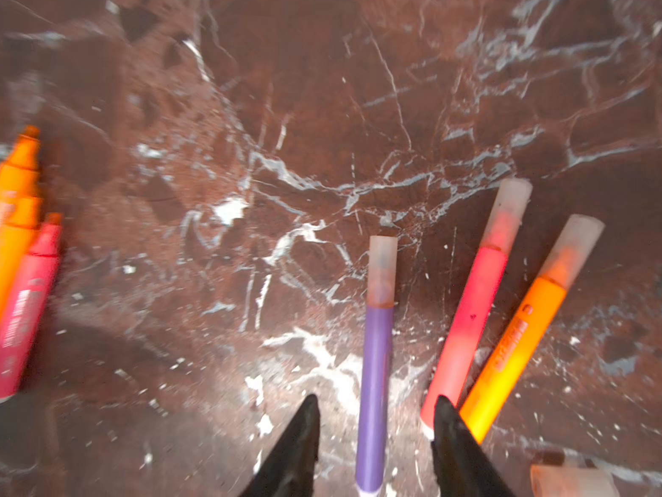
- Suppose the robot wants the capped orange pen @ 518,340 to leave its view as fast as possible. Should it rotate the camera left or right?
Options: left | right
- left
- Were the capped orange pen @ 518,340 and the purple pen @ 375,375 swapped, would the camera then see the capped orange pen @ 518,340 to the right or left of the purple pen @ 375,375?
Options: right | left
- left
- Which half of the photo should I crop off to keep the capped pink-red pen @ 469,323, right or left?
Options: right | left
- left
